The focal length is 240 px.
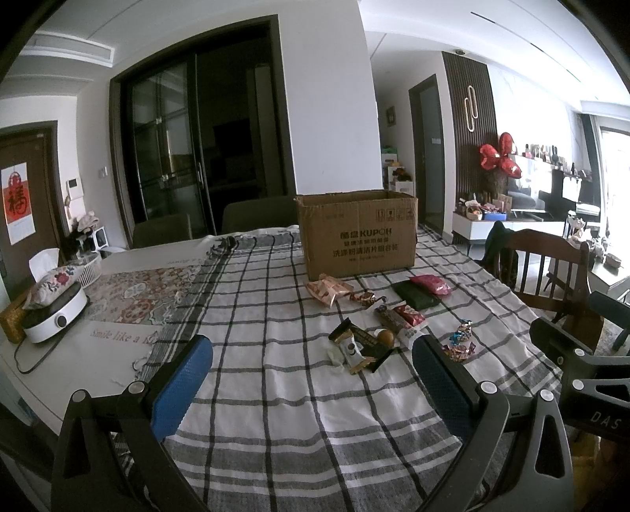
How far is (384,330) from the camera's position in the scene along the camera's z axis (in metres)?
0.306

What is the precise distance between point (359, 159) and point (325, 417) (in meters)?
1.563

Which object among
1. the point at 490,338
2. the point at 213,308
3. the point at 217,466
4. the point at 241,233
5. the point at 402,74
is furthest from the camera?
the point at 402,74

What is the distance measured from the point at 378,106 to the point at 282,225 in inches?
169.89

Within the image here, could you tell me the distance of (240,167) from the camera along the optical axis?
1.652 m

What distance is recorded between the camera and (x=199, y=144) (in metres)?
1.493

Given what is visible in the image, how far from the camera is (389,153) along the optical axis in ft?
12.541

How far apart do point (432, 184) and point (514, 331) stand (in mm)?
3230

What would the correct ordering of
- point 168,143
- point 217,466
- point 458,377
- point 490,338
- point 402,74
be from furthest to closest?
point 402,74
point 168,143
point 490,338
point 217,466
point 458,377

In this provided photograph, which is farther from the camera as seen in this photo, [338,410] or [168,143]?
[168,143]

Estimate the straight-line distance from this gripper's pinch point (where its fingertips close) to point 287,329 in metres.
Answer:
0.229

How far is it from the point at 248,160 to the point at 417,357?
1.829 metres

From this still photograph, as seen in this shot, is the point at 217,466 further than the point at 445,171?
No

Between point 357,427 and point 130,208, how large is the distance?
227.7cm

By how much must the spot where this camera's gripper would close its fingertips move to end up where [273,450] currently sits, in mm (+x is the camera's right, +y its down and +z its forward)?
(-36, 136, 47)

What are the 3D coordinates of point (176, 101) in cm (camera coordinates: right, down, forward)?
(-105.7, -129.3, 132.9)

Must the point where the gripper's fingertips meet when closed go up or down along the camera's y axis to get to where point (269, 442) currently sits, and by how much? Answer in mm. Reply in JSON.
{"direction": "down", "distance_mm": 132}

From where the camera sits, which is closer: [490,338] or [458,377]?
[458,377]

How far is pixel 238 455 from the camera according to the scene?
17.1 centimetres

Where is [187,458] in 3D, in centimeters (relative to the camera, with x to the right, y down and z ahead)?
(-12.3, 18.8, 15.8)

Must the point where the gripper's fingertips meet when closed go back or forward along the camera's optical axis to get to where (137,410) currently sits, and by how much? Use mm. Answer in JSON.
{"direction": "back", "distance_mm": 80}

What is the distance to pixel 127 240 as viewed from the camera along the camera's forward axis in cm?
167.9

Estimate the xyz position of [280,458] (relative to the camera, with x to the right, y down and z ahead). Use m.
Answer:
(-0.028, 0.173, 0.169)

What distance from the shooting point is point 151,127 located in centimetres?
140.0

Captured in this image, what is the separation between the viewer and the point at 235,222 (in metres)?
0.938

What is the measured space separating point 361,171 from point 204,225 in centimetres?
124.5

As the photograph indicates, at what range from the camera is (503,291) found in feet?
1.140
